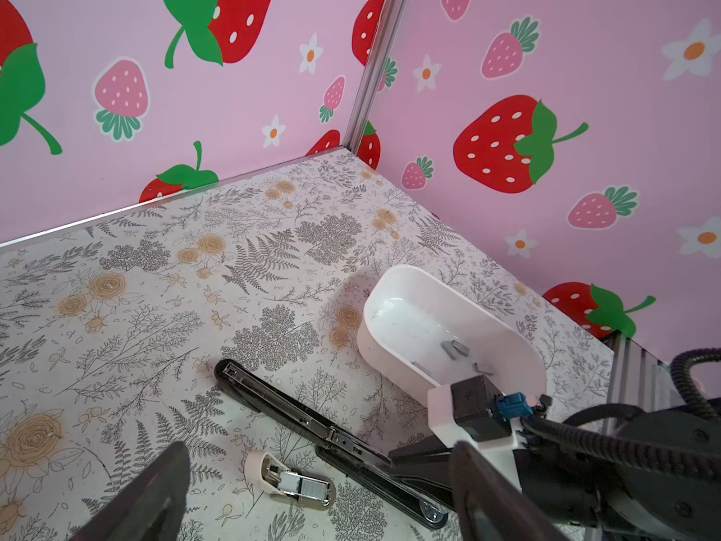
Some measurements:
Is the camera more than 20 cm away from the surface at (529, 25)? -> yes
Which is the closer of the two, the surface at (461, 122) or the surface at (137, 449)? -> the surface at (137, 449)
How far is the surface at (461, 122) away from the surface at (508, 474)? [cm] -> 64.0 cm
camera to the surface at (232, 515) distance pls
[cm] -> 26.1 cm
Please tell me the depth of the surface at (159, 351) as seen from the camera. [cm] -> 32.6 cm
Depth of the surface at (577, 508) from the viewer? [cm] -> 23.6 cm
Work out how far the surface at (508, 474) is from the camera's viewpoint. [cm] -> 23.9 cm
